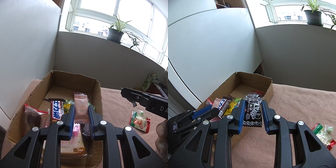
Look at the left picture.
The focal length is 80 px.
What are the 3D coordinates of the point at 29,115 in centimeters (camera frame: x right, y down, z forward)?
(-10.7, 6.1, 12.5)

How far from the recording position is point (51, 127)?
67mm

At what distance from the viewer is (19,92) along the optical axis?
207 millimetres

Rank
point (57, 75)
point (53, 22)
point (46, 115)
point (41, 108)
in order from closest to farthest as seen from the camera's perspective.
point (46, 115), point (41, 108), point (57, 75), point (53, 22)

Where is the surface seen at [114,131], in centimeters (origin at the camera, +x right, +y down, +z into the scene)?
(2.9, 4.4, 6.3)

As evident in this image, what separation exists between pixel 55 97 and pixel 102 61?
58.6cm

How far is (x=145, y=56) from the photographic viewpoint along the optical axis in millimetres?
674

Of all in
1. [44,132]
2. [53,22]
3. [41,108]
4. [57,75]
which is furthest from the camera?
[53,22]

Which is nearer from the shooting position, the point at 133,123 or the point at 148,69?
the point at 133,123

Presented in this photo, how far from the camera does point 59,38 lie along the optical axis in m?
0.56

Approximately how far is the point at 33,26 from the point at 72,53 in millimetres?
453

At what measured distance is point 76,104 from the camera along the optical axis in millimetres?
122

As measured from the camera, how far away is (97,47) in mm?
634

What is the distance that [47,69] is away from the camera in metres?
0.51

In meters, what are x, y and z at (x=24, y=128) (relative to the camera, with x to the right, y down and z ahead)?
(-0.132, 0.100, 0.126)

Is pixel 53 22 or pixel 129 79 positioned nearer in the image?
pixel 53 22

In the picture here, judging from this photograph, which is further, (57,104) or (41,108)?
(41,108)

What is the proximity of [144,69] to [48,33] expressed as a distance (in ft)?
3.31

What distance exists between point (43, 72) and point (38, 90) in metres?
0.29

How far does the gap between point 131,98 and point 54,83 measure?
25.7 centimetres

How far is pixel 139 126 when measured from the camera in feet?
0.66

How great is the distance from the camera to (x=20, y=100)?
211 mm

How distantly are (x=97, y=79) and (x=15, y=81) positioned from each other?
72.3cm
